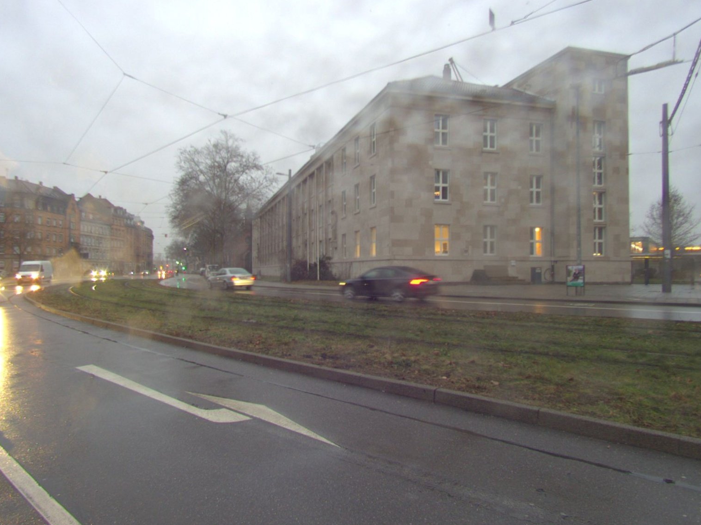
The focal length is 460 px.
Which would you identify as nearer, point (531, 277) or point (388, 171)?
point (388, 171)

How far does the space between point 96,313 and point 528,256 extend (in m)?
27.5

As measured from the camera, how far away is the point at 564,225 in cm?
3251

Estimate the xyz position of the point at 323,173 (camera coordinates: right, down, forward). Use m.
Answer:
(-2.65, -8.34, 44.29)

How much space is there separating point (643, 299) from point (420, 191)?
15.0 metres

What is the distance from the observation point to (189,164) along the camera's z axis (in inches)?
2001

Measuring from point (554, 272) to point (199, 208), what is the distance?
134ft

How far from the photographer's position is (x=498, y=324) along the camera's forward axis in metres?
11.2

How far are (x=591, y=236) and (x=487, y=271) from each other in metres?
7.26

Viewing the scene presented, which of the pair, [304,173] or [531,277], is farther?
[304,173]

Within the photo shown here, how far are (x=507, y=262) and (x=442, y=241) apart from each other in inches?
191

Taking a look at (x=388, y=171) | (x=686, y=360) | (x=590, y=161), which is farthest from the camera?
(x=590, y=161)

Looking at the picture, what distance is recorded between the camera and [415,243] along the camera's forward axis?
29909 millimetres

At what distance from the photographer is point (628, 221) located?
3351 cm

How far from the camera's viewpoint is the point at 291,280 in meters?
36.9

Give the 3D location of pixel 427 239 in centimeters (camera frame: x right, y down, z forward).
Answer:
(485, -140, 3018)

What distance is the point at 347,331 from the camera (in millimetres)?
10055

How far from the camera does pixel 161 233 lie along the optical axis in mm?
57563

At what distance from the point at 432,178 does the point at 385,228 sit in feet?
14.3

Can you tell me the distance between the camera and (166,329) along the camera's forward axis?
10.0m

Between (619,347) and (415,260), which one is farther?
(415,260)

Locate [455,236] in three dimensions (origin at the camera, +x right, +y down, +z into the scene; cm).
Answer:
(677, -163, 3087)

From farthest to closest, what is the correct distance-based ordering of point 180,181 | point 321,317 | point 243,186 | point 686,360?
point 243,186 > point 180,181 > point 321,317 > point 686,360
